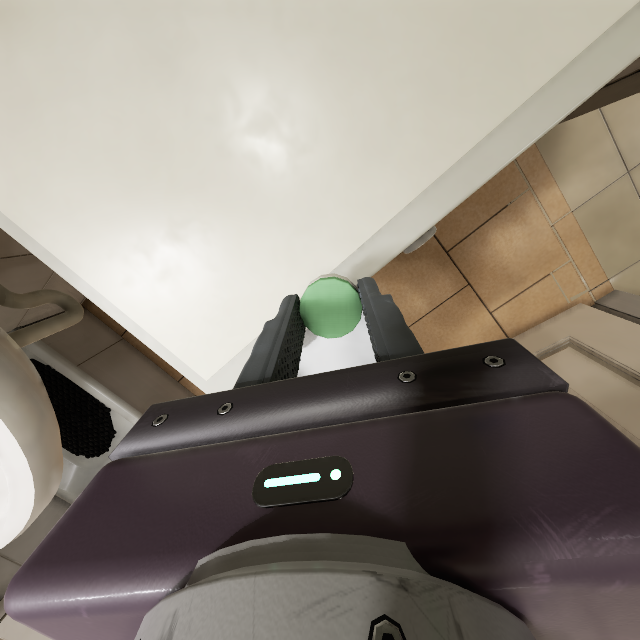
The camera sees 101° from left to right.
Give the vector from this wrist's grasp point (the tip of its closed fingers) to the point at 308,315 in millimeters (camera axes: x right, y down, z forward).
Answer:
(-15, 10, -11)

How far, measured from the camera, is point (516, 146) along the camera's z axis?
0.189m

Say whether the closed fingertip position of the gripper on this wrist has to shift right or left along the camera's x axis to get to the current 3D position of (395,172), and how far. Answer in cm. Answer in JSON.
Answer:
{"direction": "right", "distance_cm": 4.9}

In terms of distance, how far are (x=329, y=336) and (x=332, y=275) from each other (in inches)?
1.62

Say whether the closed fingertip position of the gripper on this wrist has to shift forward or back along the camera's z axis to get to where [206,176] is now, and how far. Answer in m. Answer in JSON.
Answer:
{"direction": "forward", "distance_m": 0.020}

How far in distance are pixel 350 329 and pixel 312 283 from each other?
40 millimetres

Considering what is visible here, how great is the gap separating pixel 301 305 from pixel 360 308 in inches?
1.51

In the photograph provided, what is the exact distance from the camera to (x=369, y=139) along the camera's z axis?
19.1cm

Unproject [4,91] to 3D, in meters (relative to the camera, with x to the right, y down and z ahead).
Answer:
(-0.230, -0.166, 0.191)

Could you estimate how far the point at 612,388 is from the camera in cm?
77.0

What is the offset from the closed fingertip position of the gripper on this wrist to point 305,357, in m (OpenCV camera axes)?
(-0.029, 0.068, 0.205)

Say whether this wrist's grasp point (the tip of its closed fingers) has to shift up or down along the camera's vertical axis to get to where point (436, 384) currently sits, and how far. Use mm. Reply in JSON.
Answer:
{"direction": "down", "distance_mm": 28}

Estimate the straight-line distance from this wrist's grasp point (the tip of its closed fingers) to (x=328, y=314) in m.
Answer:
0.015

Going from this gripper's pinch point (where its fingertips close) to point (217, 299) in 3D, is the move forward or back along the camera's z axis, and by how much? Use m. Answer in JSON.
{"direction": "forward", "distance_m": 0.059}

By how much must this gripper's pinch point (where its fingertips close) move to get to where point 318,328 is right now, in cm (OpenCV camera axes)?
(-0.9, 1.8, -0.8)

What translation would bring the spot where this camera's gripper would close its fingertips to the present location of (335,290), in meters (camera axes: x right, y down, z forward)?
(0.002, -0.006, -0.018)

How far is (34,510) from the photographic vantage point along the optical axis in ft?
1.276

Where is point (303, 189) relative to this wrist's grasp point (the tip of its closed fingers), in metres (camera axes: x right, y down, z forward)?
(-0.020, -0.089, 0.020)

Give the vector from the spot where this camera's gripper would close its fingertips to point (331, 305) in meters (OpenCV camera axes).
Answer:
(0.000, 0.003, -0.014)

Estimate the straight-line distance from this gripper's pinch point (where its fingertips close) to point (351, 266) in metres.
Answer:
0.058
